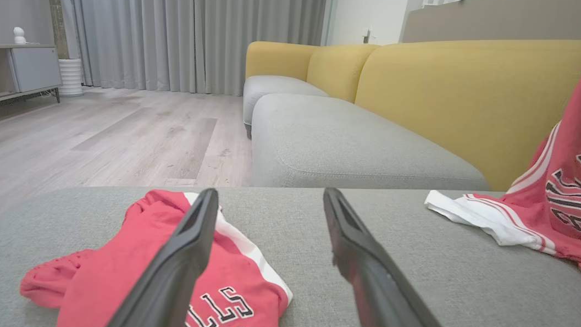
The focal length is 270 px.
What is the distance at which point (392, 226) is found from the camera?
0.34 metres

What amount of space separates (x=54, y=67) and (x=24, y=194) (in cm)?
182.4

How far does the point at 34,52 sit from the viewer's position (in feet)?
6.20

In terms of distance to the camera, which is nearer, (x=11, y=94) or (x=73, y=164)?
(x=73, y=164)

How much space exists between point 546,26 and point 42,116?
287.9 cm

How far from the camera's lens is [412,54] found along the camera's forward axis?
117.3cm

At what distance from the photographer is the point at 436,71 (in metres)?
1.00

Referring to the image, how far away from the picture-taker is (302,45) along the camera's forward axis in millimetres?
2703

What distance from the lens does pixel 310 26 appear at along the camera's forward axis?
339.2 cm

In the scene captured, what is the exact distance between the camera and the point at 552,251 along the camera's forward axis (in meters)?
0.31

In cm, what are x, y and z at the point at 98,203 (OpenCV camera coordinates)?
(-26.1, 5.4, 34.1)

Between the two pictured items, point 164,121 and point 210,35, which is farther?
point 210,35

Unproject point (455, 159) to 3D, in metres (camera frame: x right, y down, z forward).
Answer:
(0.443, -0.009, 0.749)

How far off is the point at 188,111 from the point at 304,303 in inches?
98.13

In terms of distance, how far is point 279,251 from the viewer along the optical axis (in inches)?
10.52

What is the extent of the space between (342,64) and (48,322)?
1.91 m

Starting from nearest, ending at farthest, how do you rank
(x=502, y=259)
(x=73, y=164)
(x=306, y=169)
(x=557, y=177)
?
(x=502, y=259) → (x=557, y=177) → (x=306, y=169) → (x=73, y=164)

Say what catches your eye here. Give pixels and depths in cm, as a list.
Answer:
- yellow backrest (466,103): 85.6 cm
